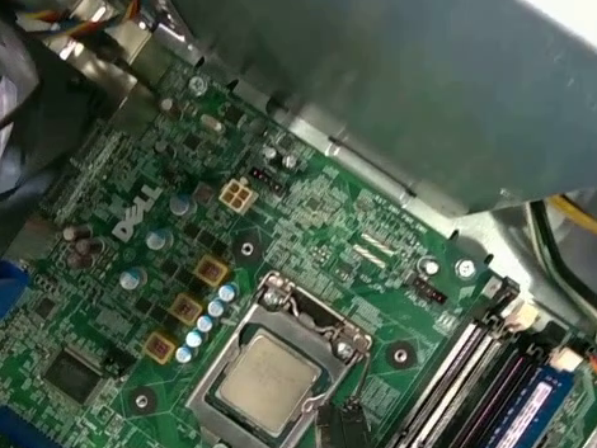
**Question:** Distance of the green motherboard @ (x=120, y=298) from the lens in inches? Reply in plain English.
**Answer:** It's 8 inches away.

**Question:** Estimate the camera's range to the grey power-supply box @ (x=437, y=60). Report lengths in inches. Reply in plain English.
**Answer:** Roughly 4 inches.

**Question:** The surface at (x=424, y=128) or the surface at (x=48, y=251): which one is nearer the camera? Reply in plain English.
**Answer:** I'd say the surface at (x=424, y=128).

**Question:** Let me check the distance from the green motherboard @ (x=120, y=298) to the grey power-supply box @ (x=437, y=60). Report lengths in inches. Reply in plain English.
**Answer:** That's roughly 6 inches.

